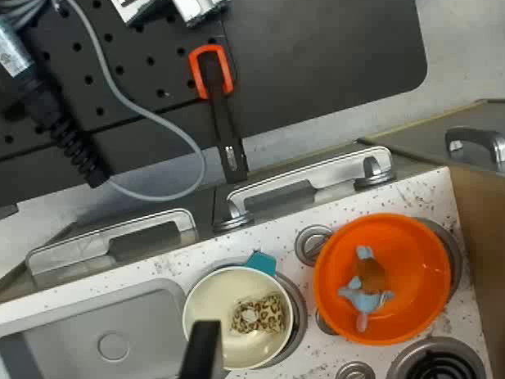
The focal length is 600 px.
Prompt: Determine whether the orange bowl located at (425, 270) is narrower than 0.1 meters. Return a boolean.
Response: False

